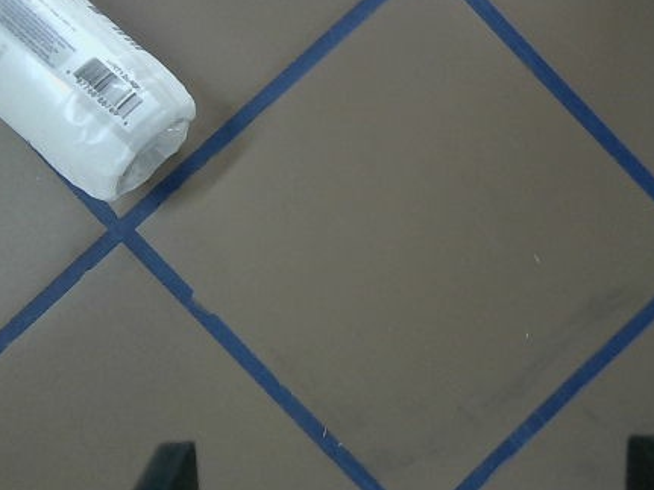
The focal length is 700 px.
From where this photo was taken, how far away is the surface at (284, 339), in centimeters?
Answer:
40.7 cm
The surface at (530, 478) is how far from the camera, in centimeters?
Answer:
40.8 cm
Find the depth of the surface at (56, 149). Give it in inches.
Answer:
13.5 in
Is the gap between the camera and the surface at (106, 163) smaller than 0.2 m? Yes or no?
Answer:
no
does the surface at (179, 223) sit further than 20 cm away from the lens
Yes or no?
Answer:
yes
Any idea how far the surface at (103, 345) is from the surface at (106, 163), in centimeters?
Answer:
12.1 cm
